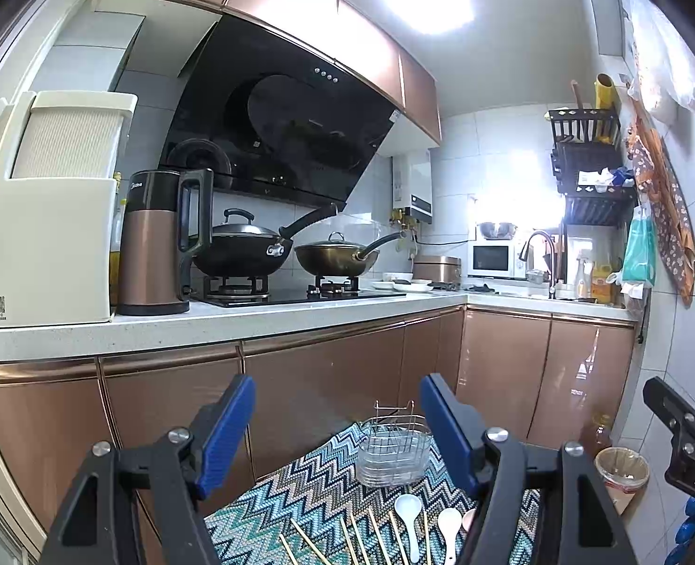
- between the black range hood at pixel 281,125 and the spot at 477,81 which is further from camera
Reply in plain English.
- Of the black range hood at pixel 281,125 and the spot at 477,81, the more remote from the camera is the spot at 477,81.
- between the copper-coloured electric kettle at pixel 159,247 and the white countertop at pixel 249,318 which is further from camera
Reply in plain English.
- Of the copper-coloured electric kettle at pixel 159,247 and the white countertop at pixel 249,318, the more remote from the camera is the white countertop.
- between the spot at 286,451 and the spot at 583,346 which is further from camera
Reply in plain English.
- Of the spot at 286,451 and the spot at 583,346, the more remote from the camera is the spot at 583,346.
